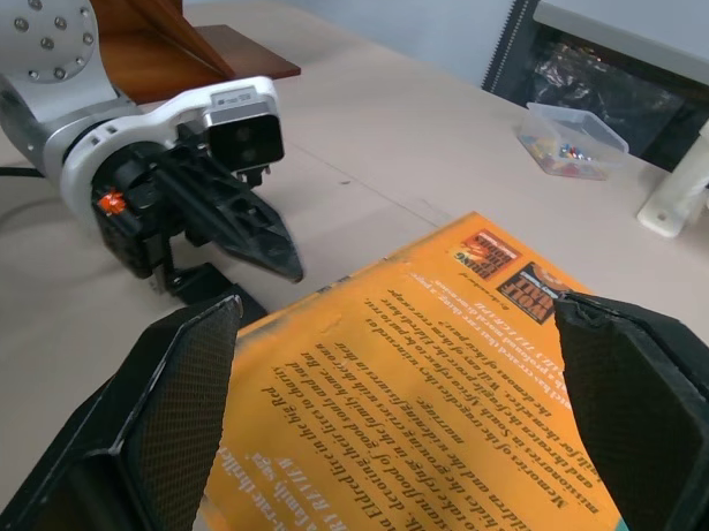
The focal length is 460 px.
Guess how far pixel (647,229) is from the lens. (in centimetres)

48.3

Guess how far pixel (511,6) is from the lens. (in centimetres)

82.4

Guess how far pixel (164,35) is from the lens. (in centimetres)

55.6

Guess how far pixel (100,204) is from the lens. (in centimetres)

21.2

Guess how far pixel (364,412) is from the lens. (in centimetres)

19.3

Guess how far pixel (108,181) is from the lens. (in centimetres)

21.7

